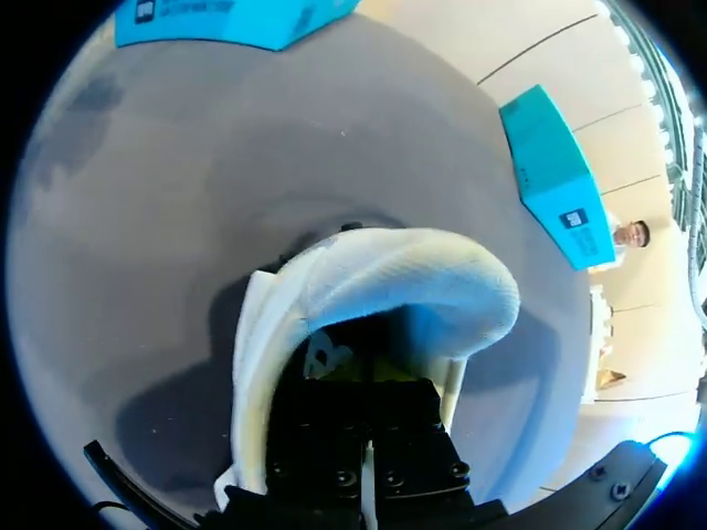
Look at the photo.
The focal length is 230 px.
Prompt: Tell me the distance from the viewpoint to the spot at x=399, y=209. (Unit: metres) No need to be exact.
Response: 0.19

Prompt: Less than 0.083 metres between the lens and the spot at x=302, y=186?
Response: no

Prompt: Would the spot at x=347, y=145 be more than 0.4 metres from the camera in this shot?
Response: no

Prompt: At what distance from the camera does the spot at x=257, y=218 appear (metres)? No need to be exact.
Response: 0.14

Prompt: Need depth of the spot at x=317, y=145 from the camera. (Unit: metres) No need to be exact.
Response: 0.16

Prompt: what is distance of the spot at x=271, y=254 to the camera
(Unit: metres) No need to be exact.
Response: 0.14

Prompt: Camera-to-spot at x=176, y=353 range (metres)? No need to be exact.
Response: 0.10

Prompt: Checking: how far is the spot at x=399, y=209 from the spot at x=347, y=145 (metres)? No need to be exact.
Response: 0.07

